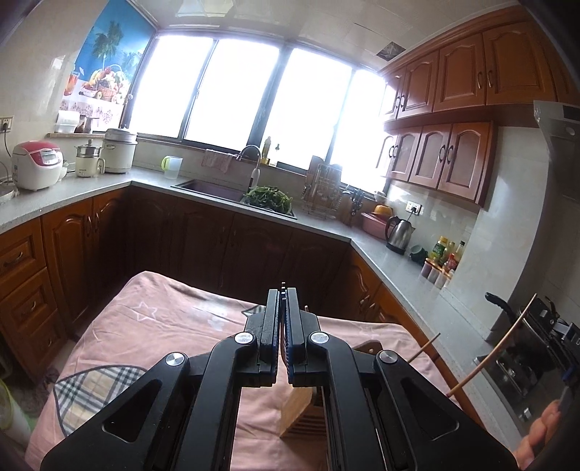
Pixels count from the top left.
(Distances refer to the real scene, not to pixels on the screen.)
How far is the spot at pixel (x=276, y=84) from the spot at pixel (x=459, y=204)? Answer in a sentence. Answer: The spot at pixel (x=276, y=84) and the spot at pixel (x=459, y=204) sit about 1.72 metres from each other.
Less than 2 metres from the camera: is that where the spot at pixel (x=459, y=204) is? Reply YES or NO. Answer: YES.
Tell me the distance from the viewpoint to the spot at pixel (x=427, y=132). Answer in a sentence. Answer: The scene depth at the spot at pixel (x=427, y=132) is 1.07 metres.
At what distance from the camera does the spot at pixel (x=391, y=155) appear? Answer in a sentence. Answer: The scene depth at the spot at pixel (x=391, y=155) is 1.48 metres.
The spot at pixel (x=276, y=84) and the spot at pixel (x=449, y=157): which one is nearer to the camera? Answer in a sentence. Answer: The nearer to the camera, of the spot at pixel (x=276, y=84) and the spot at pixel (x=449, y=157), is the spot at pixel (x=449, y=157).
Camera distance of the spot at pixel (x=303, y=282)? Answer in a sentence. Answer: The scene depth at the spot at pixel (x=303, y=282) is 1.40 metres.
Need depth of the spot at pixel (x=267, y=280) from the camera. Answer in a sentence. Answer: Relative to the camera, the spot at pixel (x=267, y=280) sits at a depth of 1.39 metres.
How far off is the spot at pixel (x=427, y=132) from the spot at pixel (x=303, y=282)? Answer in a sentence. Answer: The direct distance between the spot at pixel (x=303, y=282) and the spot at pixel (x=427, y=132) works out to 1.27 metres.
